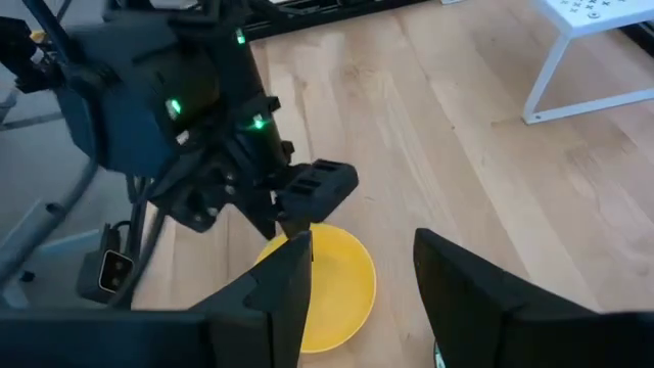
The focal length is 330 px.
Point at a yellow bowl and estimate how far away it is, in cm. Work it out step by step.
Pixel: (343, 277)
Edges: (336, 346), (345, 231)
Span in pixels = √((345 − 336)² + (346 − 231)²) = 115 px
Physical span ≈ 10.4 cm
Depth = focal length × physical span ÷ span in pixels = 330 × 10.4 ÷ 115 = 29.8 cm
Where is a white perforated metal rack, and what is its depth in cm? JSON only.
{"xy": [582, 16], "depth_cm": 31.7}
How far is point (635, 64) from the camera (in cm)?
45.4
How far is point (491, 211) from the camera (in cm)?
36.7
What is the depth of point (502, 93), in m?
0.459
